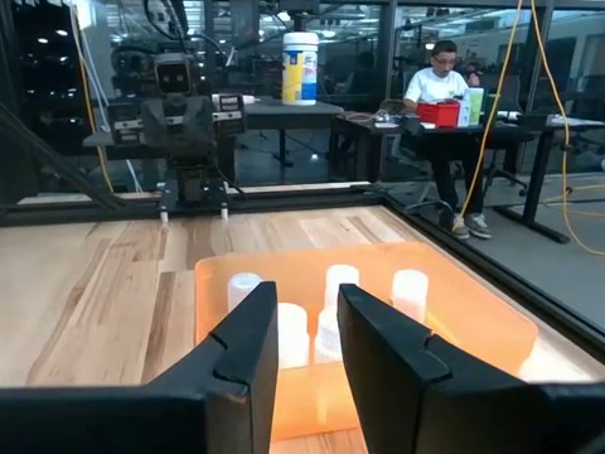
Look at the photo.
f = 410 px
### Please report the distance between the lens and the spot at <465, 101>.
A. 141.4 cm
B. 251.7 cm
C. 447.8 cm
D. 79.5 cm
B. 251.7 cm

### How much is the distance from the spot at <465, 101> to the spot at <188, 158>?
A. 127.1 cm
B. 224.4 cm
B. 224.4 cm

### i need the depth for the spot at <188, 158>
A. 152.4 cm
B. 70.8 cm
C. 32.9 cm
B. 70.8 cm

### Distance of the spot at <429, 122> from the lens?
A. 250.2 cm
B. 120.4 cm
A. 250.2 cm

